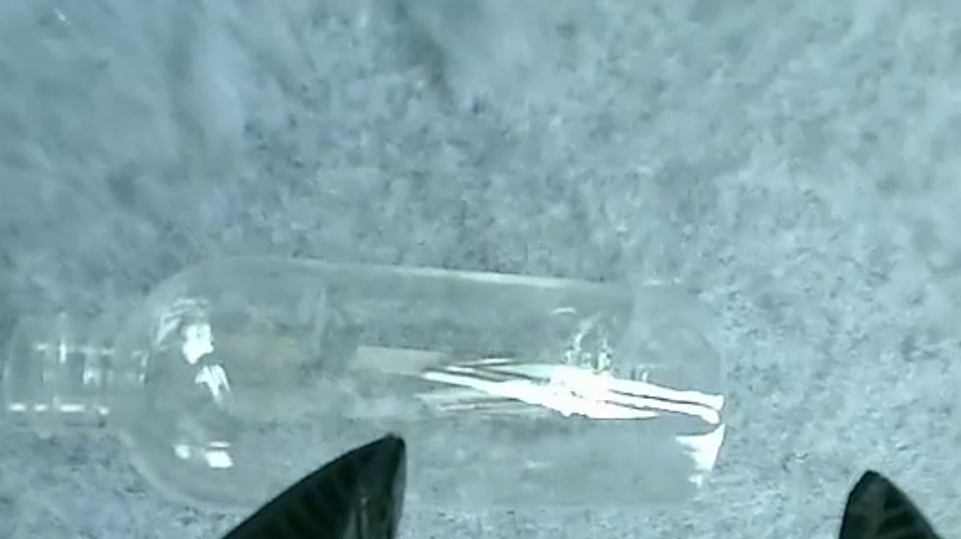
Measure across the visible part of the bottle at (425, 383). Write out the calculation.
Real size ≈ 14.1 cm
Endpoints: (6, 383), (720, 383)
Size in pixels = 720 − 6 = 714 px
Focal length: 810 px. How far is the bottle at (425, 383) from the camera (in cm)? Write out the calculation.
Depth = focal length × real size ÷ size in pixels = 810 × 14.1 ÷ 714 = 16.0 cm
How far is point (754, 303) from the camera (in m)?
0.17
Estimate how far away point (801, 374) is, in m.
0.18
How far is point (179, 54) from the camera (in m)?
0.12
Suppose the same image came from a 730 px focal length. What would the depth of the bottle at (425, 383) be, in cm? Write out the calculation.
Depth = focal length × real size ÷ size in pixels = 730 × 14.1 ÷ 714 = 14.4 cm
